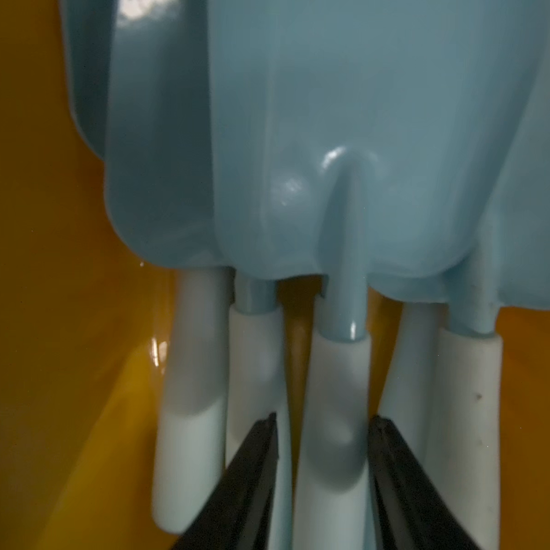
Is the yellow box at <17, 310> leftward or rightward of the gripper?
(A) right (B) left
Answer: B
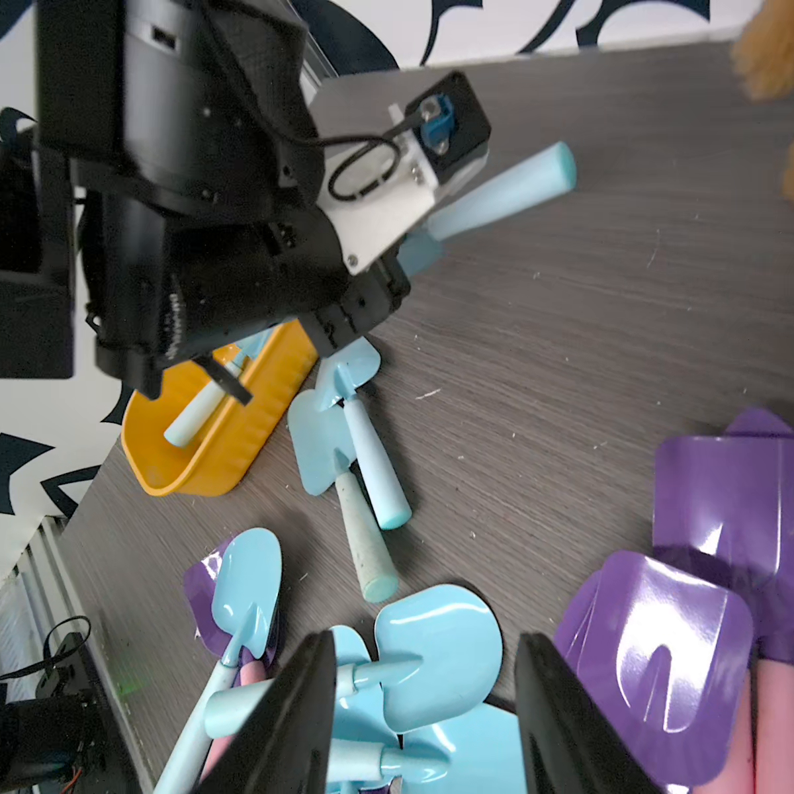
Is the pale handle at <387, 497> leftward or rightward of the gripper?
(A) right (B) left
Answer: B
